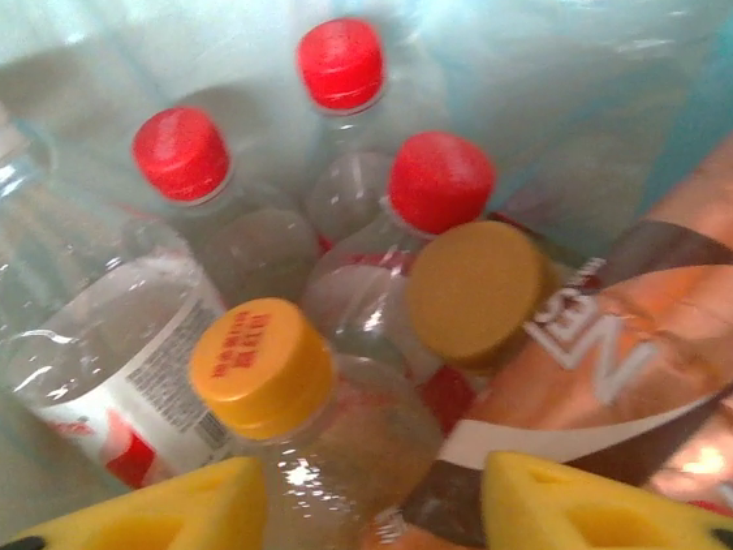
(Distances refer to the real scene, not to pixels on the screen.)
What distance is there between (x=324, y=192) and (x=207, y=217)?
5.2 cm

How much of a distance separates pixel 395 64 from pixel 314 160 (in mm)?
51

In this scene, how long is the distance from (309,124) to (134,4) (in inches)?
3.00

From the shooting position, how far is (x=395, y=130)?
0.219 m

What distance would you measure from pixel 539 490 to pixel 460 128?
0.172 meters

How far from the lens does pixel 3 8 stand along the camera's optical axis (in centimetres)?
13.8

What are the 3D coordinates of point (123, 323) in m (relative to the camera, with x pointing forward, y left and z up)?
(0.137, 0.066, -0.013)

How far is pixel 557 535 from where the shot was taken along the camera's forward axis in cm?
6.2

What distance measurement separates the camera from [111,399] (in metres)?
0.132

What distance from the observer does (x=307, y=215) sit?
218 mm

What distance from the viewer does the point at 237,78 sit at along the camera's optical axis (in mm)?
196

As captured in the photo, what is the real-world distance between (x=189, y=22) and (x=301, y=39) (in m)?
0.039

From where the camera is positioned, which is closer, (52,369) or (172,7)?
(52,369)

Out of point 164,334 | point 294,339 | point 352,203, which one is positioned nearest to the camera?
point 294,339

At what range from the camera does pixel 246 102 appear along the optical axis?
200 millimetres

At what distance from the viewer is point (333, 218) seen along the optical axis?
216 mm

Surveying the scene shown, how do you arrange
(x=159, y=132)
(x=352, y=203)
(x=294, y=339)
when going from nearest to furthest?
(x=294, y=339) < (x=159, y=132) < (x=352, y=203)

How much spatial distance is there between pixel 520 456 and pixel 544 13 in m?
0.150

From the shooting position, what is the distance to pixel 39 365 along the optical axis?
0.130 m

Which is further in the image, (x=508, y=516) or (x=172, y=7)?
(x=172, y=7)

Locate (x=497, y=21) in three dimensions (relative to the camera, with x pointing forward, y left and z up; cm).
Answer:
(18.2, -4.6, 8.9)

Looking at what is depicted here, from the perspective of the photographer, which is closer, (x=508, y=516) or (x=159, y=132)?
(x=508, y=516)

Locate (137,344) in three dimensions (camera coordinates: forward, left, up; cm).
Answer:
(13.7, 6.2, -1.9)
